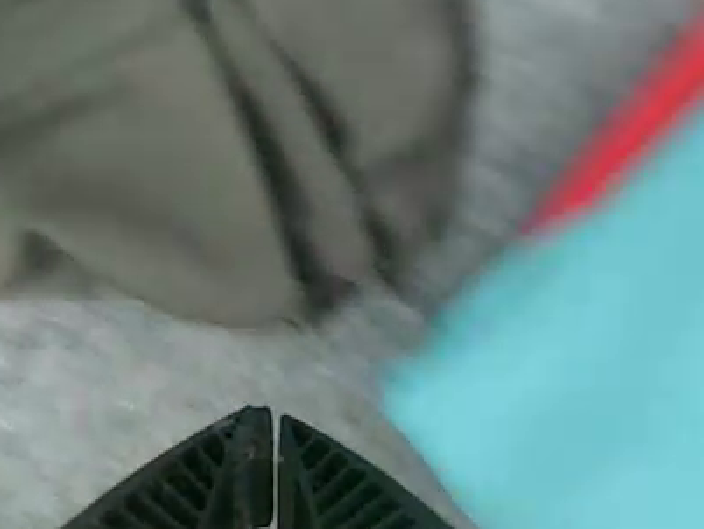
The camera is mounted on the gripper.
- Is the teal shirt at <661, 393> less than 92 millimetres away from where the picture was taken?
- No.
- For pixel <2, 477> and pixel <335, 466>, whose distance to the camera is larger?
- Pixel <2, 477>.
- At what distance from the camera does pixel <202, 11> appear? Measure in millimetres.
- 215 millimetres.
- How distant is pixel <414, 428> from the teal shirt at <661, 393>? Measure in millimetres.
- 65 millimetres.
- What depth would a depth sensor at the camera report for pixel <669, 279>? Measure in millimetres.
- 204 millimetres.
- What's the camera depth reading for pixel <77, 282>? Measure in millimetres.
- 229 millimetres.
